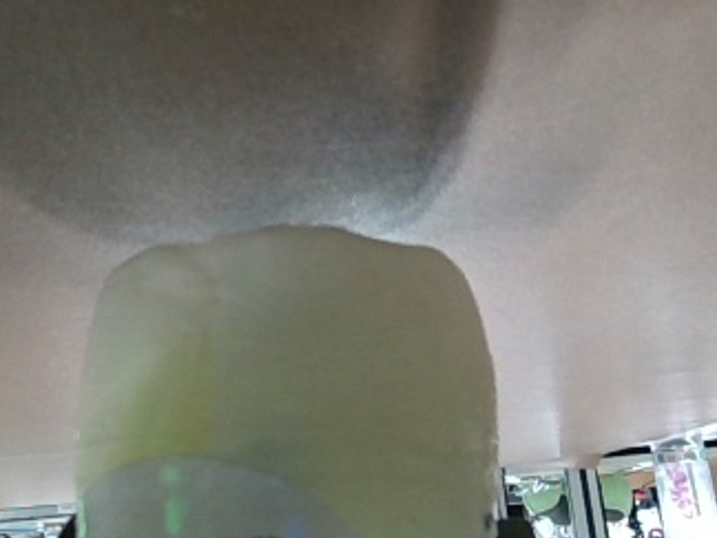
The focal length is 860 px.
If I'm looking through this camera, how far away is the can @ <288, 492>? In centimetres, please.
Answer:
11.7 cm
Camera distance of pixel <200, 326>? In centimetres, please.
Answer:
12.2 cm
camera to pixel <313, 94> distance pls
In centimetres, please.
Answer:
11.6 cm
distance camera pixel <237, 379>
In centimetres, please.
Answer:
12.0 cm
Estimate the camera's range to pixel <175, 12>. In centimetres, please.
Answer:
9.5 cm
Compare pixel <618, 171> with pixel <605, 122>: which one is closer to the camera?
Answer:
pixel <605, 122>
